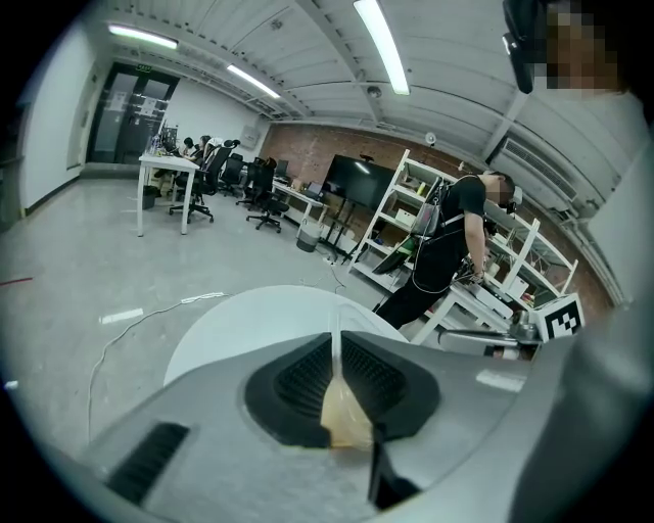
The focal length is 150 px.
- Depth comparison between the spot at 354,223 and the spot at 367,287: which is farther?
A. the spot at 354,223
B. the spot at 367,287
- A
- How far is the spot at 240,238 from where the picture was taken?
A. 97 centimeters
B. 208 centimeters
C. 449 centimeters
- B
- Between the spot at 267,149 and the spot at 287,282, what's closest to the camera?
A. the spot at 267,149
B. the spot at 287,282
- B
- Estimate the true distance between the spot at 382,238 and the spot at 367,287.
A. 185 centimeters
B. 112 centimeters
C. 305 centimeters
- B
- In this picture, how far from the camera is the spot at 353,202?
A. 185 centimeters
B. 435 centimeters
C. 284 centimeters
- C
